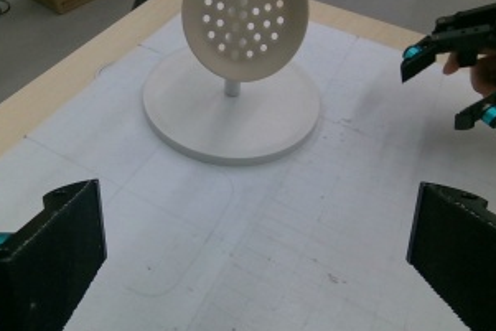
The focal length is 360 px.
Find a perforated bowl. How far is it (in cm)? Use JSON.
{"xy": [243, 17], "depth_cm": 33.7}
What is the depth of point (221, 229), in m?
0.326
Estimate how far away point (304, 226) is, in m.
0.332
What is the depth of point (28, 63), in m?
1.420
